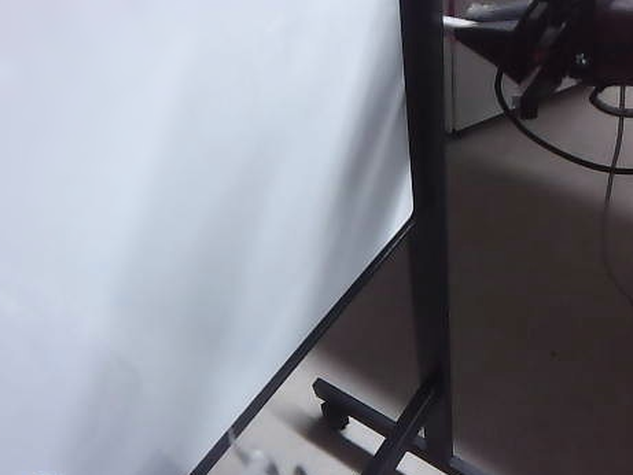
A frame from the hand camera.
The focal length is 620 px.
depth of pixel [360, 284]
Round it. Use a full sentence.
Along the camera's viewing axis, pixel [360, 284] is 57 cm out.
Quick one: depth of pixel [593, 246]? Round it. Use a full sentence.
The distance between the lens and pixel [593, 246] is 141 cm.
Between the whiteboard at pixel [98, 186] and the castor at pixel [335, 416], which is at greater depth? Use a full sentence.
Of the whiteboard at pixel [98, 186] and the castor at pixel [335, 416], the camera is farther from the castor.
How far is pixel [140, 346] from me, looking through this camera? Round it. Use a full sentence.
The camera is separated from pixel [140, 346] by 37 cm.
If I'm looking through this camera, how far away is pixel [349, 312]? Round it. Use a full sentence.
The camera is separated from pixel [349, 312] by 140 cm.
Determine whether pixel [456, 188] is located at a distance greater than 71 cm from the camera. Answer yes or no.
yes
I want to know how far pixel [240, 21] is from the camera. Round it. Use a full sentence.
Pixel [240, 21] sits 34 cm from the camera.
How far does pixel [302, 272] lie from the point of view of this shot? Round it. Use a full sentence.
Pixel [302, 272] has a depth from the camera of 48 cm.
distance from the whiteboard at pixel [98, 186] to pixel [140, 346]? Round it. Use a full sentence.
The whiteboard at pixel [98, 186] and pixel [140, 346] are 11 cm apart.
